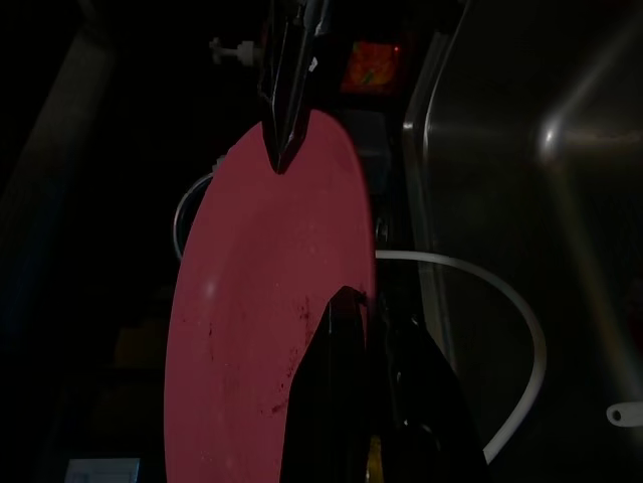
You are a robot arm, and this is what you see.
Q1. Is the point at 232,254 or the point at 551,208 the nearer one?
A1. the point at 232,254

Q2. Give the depth of the point at 458,124 relative to the camera.
A2. 0.562 m

Q3. Please give distance of the point at 420,264 from the point at 181,344.
A3. 0.338 m

Q4. Please compare the point at 412,215 and the point at 181,344 and say which is nearer to the camera.
A4. the point at 181,344

